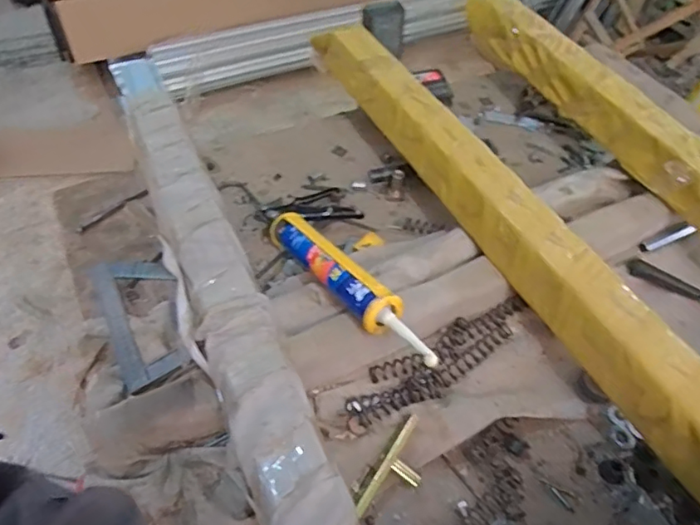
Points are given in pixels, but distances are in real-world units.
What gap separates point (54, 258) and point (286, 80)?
133.3 cm

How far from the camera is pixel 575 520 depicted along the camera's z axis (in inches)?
24.99

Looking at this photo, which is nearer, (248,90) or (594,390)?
(594,390)

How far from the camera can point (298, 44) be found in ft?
8.267

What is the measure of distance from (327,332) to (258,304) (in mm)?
104

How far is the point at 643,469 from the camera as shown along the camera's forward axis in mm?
676

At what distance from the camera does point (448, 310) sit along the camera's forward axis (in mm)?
731

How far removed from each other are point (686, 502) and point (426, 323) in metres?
0.355

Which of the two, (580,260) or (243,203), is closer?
(580,260)

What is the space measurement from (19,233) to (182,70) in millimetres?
948

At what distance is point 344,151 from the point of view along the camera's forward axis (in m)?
0.999

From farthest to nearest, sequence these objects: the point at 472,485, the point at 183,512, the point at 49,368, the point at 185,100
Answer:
the point at 185,100, the point at 49,368, the point at 472,485, the point at 183,512

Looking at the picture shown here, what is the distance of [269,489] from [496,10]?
958 mm

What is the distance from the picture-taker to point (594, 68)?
3.187 ft

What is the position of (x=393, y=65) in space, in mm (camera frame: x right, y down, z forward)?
(71, -327, 920)

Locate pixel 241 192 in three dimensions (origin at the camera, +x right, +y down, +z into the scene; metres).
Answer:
(-0.187, -0.121, 0.942)

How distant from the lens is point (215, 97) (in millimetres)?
2530

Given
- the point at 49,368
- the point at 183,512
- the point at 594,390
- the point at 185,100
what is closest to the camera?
the point at 183,512

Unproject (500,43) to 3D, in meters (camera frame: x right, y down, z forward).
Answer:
(0.294, -0.430, 1.097)

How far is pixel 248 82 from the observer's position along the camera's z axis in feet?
8.423

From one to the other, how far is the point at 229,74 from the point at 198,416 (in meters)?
2.154

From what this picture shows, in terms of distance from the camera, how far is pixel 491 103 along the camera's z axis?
1.132 m
